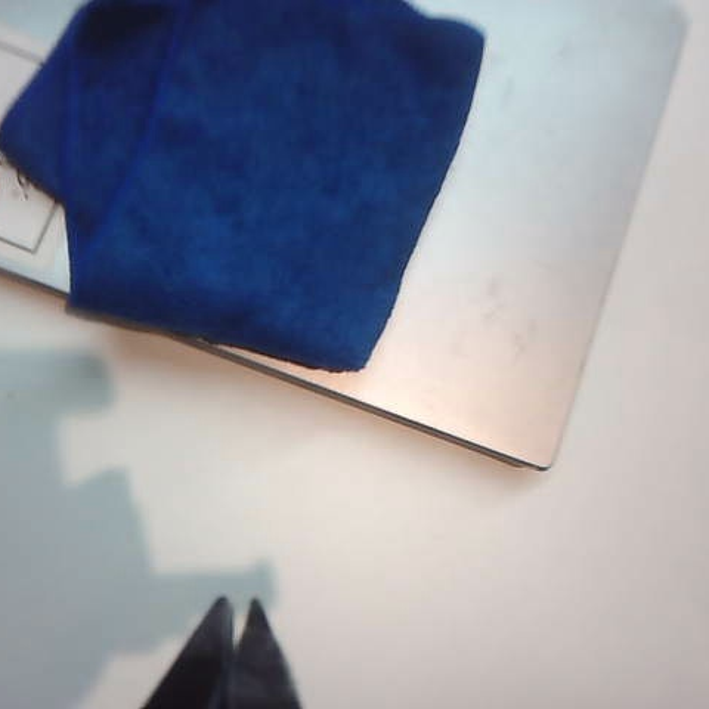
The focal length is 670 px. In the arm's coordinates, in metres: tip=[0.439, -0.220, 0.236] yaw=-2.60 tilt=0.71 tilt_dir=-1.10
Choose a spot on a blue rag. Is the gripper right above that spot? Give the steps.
Blue rag: at (242, 155)
Going straight down, the gripper lands at: (249, 536)
Offset right in the picture ≈ -0.008 m
Offset up in the picture ≈ 0.152 m
Picture right, in the arm's axes = (cos(yaw), sin(yaw)) = (cos(-2.60), sin(-2.60)) = (-0.857, -0.516)
Picture up, in the arm's axes = (-sin(yaw), cos(yaw)) = (0.516, -0.857)
Move = offset right × picture right + offset up × picture up = -0.008 × (-0.857, -0.516) + 0.152 × (0.516, -0.857) = (0.085, -0.126) m
Goal = tip + move = (0.439, -0.220) + (0.085, -0.126) = (0.524, -0.346) m
Length of the move = √(0.085² + (-0.126)²) = 0.152 m
Lined up (within 0.02 m)? 0.152 ≥ 0.02, so no
